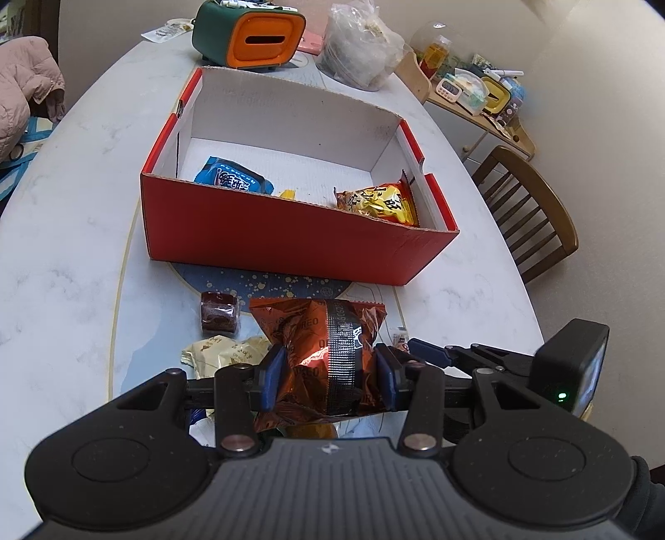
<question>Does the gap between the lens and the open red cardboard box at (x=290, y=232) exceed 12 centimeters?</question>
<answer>yes</answer>
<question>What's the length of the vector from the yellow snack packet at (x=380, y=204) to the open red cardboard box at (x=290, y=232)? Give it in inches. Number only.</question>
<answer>5.0</answer>
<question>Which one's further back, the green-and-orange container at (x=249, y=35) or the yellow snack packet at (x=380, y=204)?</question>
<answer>green-and-orange container</answer>
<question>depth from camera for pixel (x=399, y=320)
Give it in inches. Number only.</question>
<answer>13.1</answer>
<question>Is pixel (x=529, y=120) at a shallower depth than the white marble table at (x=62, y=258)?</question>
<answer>no</answer>
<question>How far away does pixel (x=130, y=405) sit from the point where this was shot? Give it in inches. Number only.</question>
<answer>2.7</answer>
